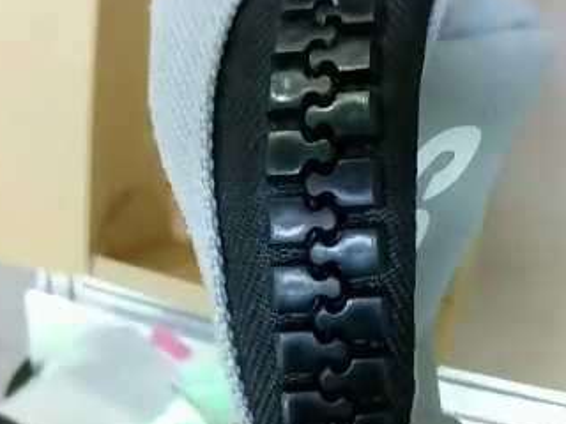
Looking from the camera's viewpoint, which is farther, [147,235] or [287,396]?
[147,235]

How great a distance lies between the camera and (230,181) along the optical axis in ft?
0.248

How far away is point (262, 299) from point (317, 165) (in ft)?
0.056

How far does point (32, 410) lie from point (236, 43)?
463mm

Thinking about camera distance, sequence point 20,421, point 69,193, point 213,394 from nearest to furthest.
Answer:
point 69,193 < point 20,421 < point 213,394

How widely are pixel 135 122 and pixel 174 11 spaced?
0.841ft

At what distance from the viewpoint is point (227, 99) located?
0.249ft

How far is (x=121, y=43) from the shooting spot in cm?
30.9

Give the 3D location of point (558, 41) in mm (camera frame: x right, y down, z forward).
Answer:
(137, -86, 295)

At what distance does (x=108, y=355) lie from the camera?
55.7 cm

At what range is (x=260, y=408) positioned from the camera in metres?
0.079

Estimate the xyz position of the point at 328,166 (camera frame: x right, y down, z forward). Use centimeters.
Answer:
(0.5, -0.5, 7.1)

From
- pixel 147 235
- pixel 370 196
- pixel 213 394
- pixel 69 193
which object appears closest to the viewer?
pixel 370 196

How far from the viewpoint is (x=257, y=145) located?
73mm

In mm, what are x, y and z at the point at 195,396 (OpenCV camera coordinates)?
(-81, 168, 568)

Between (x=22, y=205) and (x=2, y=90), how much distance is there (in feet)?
0.204

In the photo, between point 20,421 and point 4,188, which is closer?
point 4,188

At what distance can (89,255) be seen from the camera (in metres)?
0.313

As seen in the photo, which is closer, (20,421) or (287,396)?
(287,396)

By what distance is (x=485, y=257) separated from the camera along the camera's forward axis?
1.083ft

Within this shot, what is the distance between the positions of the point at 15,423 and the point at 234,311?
17.27 inches

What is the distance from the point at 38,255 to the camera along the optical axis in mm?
324
